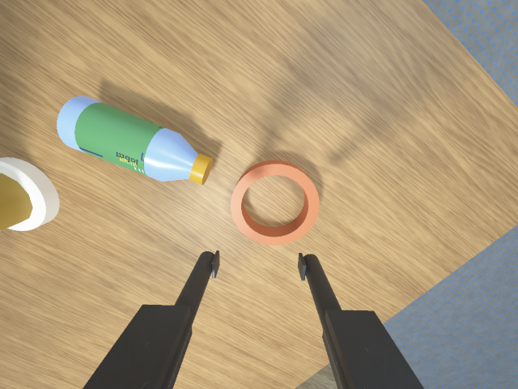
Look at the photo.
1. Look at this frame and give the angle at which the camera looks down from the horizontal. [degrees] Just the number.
70
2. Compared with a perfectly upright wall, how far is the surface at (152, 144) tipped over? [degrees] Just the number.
61
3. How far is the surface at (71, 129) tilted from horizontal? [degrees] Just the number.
1
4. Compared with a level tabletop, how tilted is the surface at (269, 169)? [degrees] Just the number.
1
